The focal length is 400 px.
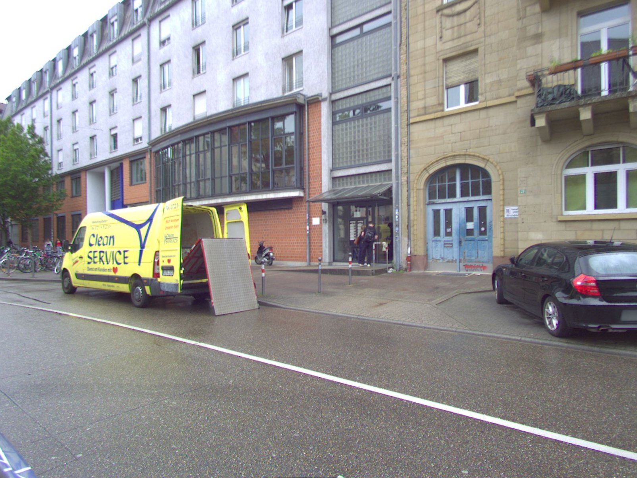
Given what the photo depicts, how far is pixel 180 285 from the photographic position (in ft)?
27.1

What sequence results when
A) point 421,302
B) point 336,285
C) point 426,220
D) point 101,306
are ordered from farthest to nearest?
1. point 426,220
2. point 336,285
3. point 101,306
4. point 421,302

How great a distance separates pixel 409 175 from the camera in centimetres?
1461

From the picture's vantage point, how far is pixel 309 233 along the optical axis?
1764 cm

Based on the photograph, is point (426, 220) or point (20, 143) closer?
point (426, 220)

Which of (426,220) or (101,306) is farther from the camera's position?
(426,220)

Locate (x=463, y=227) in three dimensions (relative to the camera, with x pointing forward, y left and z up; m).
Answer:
(13.82, -4.98, 0.40)

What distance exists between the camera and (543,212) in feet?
38.5

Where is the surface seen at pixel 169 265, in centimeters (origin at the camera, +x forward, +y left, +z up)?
(847, 322, -55)

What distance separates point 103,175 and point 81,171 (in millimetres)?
1707

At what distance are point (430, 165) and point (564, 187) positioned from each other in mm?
4157

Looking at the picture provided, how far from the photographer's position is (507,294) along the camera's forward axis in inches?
342

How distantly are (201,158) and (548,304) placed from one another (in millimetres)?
22257

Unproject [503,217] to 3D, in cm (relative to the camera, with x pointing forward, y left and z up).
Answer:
(1273, -585, 65)

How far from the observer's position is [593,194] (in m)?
11.2

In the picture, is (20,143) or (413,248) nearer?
(413,248)

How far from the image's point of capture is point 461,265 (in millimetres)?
13856

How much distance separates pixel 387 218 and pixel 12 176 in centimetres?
2758

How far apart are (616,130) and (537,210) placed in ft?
8.74

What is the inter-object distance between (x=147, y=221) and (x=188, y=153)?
15.6 metres

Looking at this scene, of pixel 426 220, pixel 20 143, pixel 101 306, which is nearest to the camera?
pixel 101 306

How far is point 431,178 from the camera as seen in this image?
569 inches

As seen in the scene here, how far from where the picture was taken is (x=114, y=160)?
29.0m
